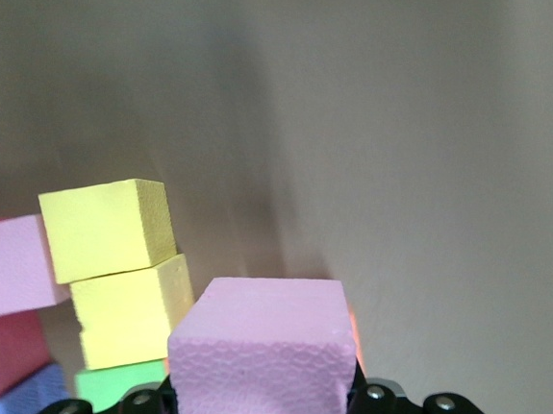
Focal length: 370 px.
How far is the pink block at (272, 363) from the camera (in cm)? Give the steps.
True span: about 5.8 cm
Edges: (170, 363), (355, 363)
Apparent span = 355 - 170 = 185 px
Depth = focal length * true span / apparent span = 370 * 5.8 / 185 = 11.6 cm
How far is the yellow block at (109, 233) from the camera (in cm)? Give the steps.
True span: about 5.7 cm
Edges: (100, 184), (116, 272)
Apparent span = sqrt((116 - 100)^2 + (272 - 184)^2) = 89 px
Depth = focal length * true span / apparent span = 370 * 5.7 / 89 = 23.7 cm
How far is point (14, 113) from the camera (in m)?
0.295
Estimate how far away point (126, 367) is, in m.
0.242
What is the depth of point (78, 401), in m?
0.109
